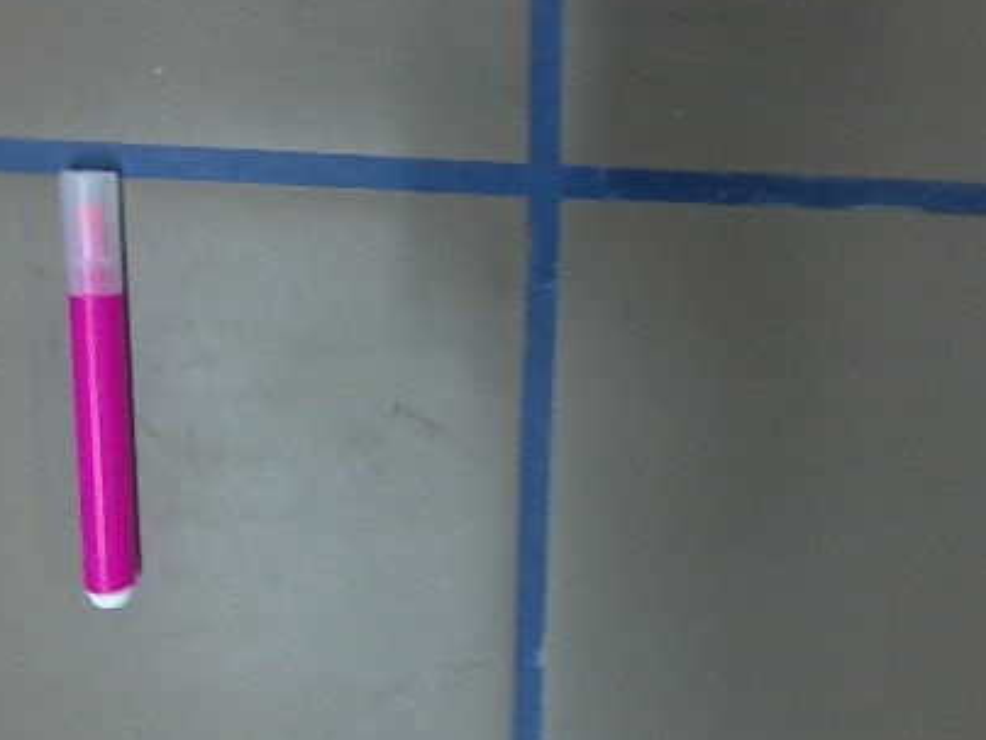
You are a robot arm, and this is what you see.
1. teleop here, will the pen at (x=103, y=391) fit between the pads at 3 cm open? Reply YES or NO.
YES
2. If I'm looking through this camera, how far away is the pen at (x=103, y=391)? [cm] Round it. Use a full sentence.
Looking through the camera, the pen at (x=103, y=391) is about 34 cm away.
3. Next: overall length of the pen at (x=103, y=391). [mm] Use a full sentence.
In the real world, the longest dimension of the pen at (x=103, y=391) is about 134 mm.
